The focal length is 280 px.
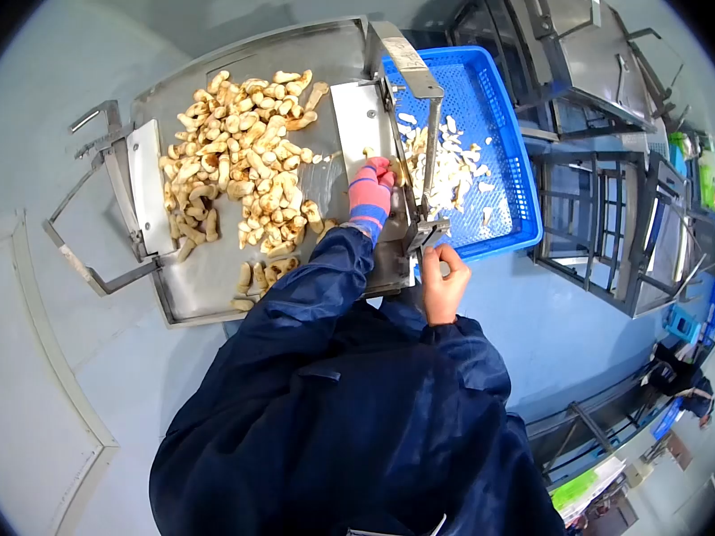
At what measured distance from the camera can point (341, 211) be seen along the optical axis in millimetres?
511

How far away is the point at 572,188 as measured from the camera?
1230mm

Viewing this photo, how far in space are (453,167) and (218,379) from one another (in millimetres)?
717

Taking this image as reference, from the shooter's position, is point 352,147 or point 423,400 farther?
point 352,147

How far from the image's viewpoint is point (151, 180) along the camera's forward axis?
0.45 metres

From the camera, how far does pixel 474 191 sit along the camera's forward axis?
28.34 inches

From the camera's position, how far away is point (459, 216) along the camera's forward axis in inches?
29.10

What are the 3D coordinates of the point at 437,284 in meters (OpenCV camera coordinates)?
(0.098, 0.020, 0.330)

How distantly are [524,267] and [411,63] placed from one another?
152.2cm

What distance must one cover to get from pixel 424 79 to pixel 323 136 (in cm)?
30.3

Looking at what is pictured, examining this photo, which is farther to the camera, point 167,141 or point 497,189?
point 497,189

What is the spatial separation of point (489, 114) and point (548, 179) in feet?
2.52

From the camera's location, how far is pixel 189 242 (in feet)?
1.62

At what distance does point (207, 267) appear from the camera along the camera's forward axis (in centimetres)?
53.4

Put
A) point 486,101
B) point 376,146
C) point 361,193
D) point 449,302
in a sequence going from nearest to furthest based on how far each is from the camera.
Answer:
1. point 449,302
2. point 361,193
3. point 376,146
4. point 486,101

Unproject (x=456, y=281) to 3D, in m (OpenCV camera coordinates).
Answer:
(0.125, 0.016, 0.332)

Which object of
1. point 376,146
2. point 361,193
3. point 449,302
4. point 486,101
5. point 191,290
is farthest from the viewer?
point 486,101

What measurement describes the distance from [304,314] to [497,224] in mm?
658

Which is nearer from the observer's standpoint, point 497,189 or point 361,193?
point 361,193

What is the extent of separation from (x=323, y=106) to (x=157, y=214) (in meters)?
0.41

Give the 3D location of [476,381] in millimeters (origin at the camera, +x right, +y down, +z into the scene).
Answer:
(170, 159, 342)

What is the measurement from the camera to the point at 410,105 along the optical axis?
661mm

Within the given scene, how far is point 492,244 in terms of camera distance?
2.369ft
